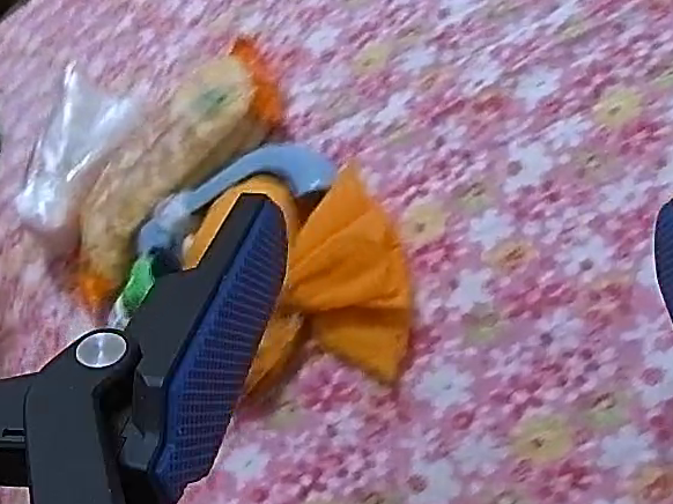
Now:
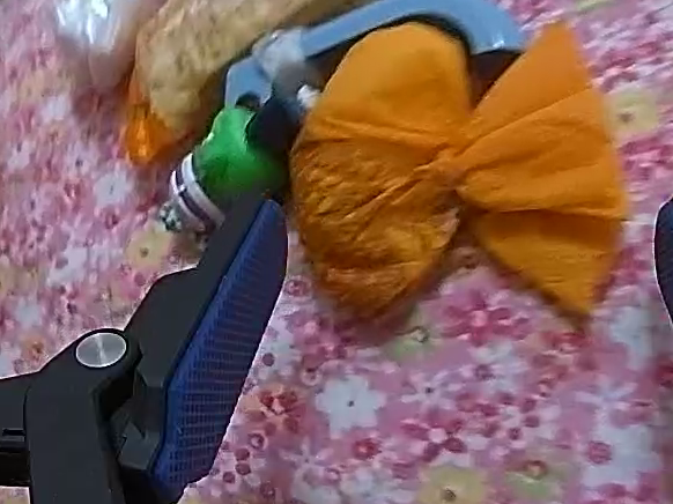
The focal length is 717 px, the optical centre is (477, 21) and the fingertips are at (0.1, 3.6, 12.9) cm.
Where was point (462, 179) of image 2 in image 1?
[293, 290]
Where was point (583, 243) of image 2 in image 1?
[383, 327]
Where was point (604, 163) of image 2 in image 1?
[386, 266]
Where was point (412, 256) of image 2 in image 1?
[269, 350]
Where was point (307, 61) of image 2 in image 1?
[190, 216]
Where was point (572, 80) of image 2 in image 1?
[361, 205]
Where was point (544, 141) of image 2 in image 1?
[341, 255]
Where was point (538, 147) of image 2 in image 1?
[338, 260]
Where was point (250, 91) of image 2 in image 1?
[155, 244]
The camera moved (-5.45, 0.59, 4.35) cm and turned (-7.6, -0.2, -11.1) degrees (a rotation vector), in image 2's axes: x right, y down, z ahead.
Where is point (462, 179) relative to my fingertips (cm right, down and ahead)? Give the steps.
Same point in image 1: (293, 290)
Lens distortion: too large to triangulate
Depth ≈ 13.6 cm
Right of the camera = (x − centre x) × depth ÷ focal length = (462 − 477) × 13.6 ÷ 717 = -0.3 cm
Down from the camera = (y − centre y) × depth ÷ focal length = (179 − 21) × 13.6 ÷ 717 = 3.0 cm
From the fingertips = (right, down, depth) − fingertips = (-0.3, 3.0, 13.6) − (0.1, 3.6, 12.9) = (-0.4, -0.6, 0.7) cm
Between the fingers? maybe
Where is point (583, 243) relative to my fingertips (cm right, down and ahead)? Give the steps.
Same point in image 1: (383, 327)
Lens distortion: large, but it has little effect on this depth
Corrected for the turn = (383, 327) rotated by (7.6, 0.2, 11.1) degrees = (344, 198)
Disparity in x = 344 − 583 = -239 px
Pixels from centre = 344 − 477 = -133 px
Depth = (focal length × move right − pixels from centre × move ahead) ÷ disparity = (717 × (-5.45) − (-133) × 4.35) ÷ (-239) = (-3907.65 − (-578.55)) ÷ (-239) = -3329.1 ÷ (-239) = 13.9 cm
Right of the camera ≈ 2.1 cm
Down from the camera ≈ 4.5 cm
From the fingertips = (right, down, depth) − fingertips = (2.1, 4.5, 13.9) − (0.1, 3.6, 12.9) = (2.0, 0.9, 1.0) cm
Between the fingers? maybe
